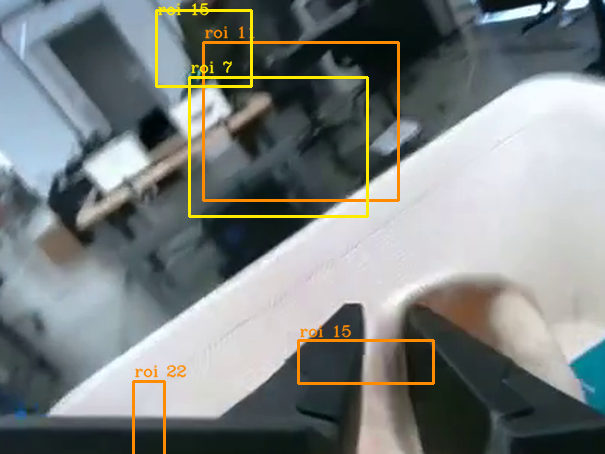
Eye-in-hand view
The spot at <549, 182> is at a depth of 31.9 cm.
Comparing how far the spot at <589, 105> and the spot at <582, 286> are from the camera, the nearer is the spot at <589, 105>.
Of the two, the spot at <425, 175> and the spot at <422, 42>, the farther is the spot at <422, 42>.
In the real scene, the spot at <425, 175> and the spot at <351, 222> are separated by 5.5 cm, point to point.
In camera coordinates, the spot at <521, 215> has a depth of 32.3 cm.
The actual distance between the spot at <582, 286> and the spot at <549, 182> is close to 9.8 cm.
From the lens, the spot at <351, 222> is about 29.2 cm away.
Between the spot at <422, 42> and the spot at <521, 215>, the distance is 356.3 cm.
